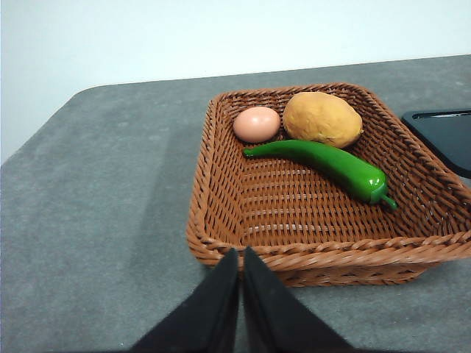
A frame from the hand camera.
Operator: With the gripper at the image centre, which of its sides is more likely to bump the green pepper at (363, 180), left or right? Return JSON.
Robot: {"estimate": "right"}
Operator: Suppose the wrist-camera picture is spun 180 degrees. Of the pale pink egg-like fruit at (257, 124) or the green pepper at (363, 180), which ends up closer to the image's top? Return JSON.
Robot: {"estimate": "the green pepper"}
